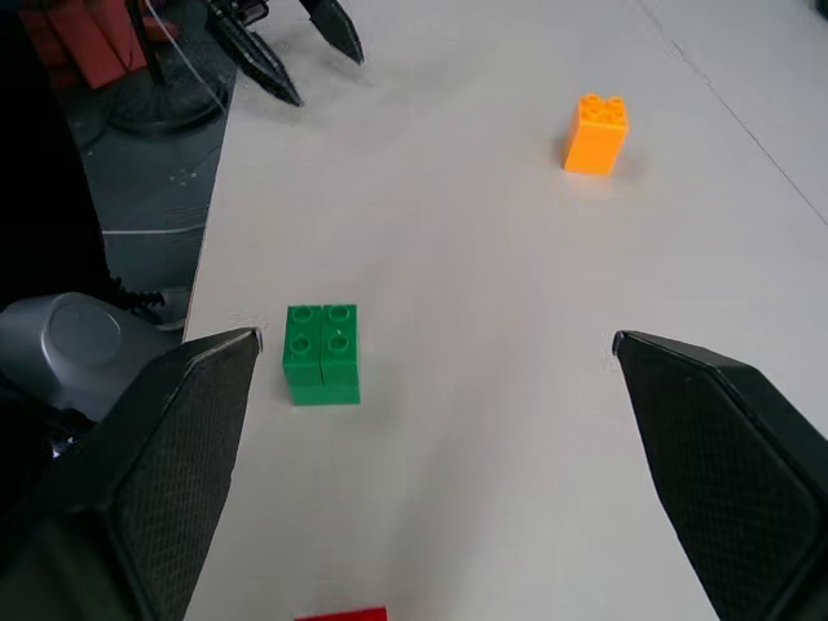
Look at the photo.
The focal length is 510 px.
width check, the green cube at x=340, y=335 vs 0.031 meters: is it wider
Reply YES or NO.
NO

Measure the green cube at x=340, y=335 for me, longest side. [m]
0.033

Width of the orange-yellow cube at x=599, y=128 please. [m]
0.033

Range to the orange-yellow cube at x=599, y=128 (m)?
0.311

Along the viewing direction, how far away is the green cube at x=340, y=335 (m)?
0.210

